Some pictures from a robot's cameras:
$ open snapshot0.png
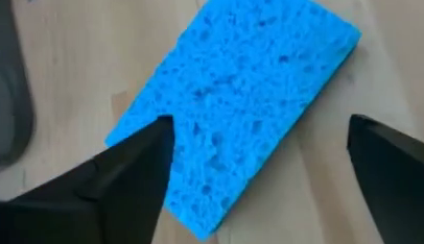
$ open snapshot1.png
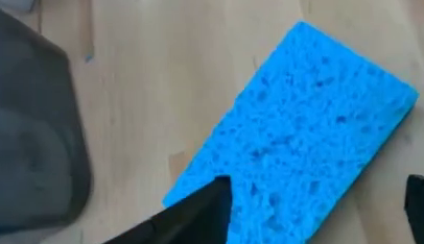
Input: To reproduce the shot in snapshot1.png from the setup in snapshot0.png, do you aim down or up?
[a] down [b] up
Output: b
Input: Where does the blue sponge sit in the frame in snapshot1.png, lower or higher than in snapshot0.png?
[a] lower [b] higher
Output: a
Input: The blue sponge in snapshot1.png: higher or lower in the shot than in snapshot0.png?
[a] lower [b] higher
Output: a
